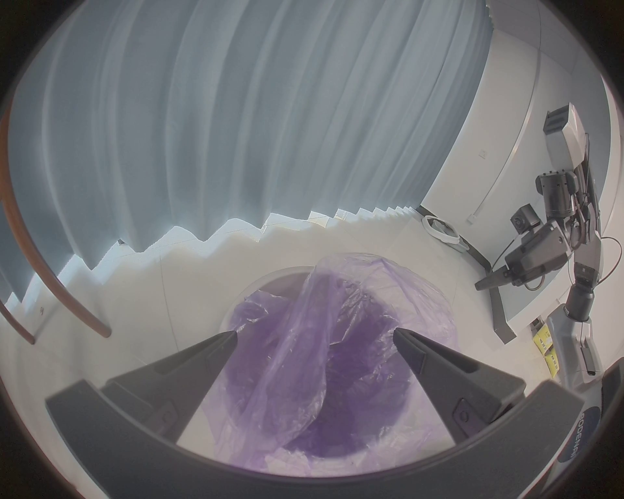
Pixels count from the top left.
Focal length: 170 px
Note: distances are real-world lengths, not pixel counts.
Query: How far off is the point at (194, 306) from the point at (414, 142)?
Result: That's roughly 1.304 m.
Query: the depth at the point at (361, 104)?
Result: The depth is 0.497 m.
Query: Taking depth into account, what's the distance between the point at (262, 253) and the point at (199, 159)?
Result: 0.344 m or so.
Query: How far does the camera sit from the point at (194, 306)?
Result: Looks like 0.348 m.
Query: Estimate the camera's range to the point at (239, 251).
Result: It's roughly 0.530 m from the lens.
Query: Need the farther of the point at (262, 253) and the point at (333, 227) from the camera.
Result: Farther: the point at (333, 227)
